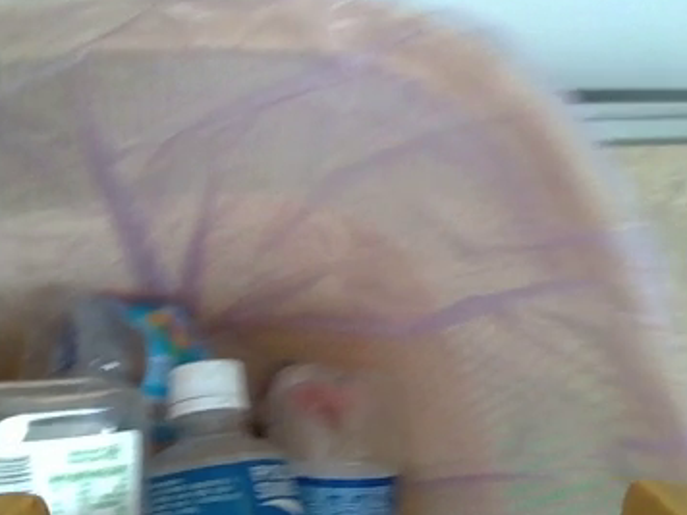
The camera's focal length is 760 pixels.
**Question:** Estimate how far from the lens the surface at (516, 350) is. I need it in centimetres. Reply in plain English.
**Answer:** I'd say 24.3cm.

**Question:** What's the camera's distance to the surface at (473, 216)? I need it in centimetres. Reply in plain English.
**Answer:** Looks like 24.0cm.

**Question:** Distance from camera: which is greater, the surface at (543, 145) or the surface at (161, 444)? Reply in plain English.
**Answer:** Looks like the surface at (161, 444).

**Question:** The surface at (466, 172) is how far from the camera? I need it in centimetres. Reply in plain English.
**Answer:** Depth: 23.7cm.

**Question:** What is the distance between the camera and the surface at (338, 390)? I need it in centimetres. Reply in plain English.
**Answer:** 33.7cm, roughly.

**Question:** So how far away from us is the surface at (626, 467) in this picture? I need it in centimetres. Reply in plain English.
**Answer:** Around 20.5cm.

**Question:** If you measured straight from the surface at (338, 390) to the surface at (466, 172) with a ruler, what would you get? I need it in centimetres. Reply in plain English.
**Answer:** approx 13.8cm

